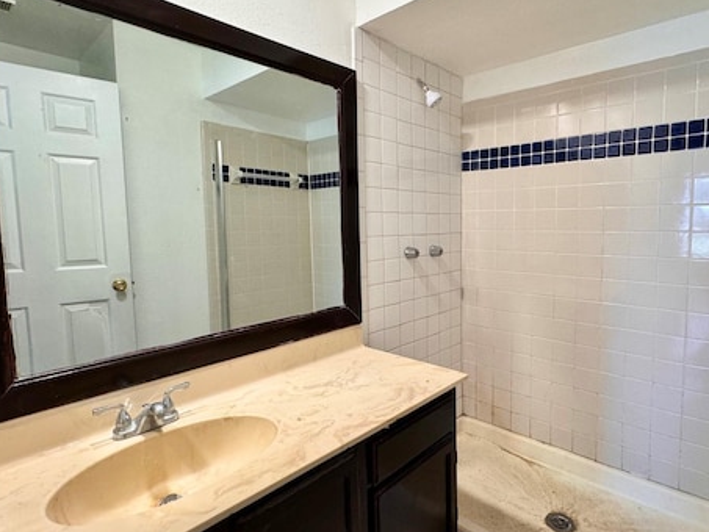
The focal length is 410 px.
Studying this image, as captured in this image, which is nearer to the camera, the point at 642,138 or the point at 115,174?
the point at 115,174

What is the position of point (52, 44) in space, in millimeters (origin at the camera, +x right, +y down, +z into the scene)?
(-724, -545, 1101)

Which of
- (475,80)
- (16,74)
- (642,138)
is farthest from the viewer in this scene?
(475,80)

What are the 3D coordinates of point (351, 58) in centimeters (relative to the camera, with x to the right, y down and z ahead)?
(0, -85, 167)

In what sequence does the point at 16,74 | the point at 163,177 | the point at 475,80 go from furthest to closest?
the point at 475,80 → the point at 163,177 → the point at 16,74

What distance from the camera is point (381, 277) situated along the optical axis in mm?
1840

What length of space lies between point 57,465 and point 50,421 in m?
0.11

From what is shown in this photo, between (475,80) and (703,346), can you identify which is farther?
(475,80)

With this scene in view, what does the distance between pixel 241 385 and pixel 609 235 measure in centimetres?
165

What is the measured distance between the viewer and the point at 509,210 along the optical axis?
6.84 feet

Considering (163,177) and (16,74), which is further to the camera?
(163,177)

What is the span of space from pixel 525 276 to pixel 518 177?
518 mm

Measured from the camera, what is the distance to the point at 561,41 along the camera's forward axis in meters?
1.70

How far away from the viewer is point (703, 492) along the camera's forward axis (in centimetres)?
156

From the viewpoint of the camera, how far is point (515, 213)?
6.76 feet

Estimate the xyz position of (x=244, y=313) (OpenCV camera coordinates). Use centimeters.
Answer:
(-36, 16, 146)

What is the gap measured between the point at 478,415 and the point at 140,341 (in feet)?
6.04

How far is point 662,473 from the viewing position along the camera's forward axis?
1.66 metres

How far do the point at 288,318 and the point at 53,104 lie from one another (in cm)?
89

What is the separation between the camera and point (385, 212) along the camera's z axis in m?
1.83

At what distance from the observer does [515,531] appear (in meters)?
1.65

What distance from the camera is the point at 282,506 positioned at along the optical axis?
93cm

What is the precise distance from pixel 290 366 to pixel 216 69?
1.02 meters
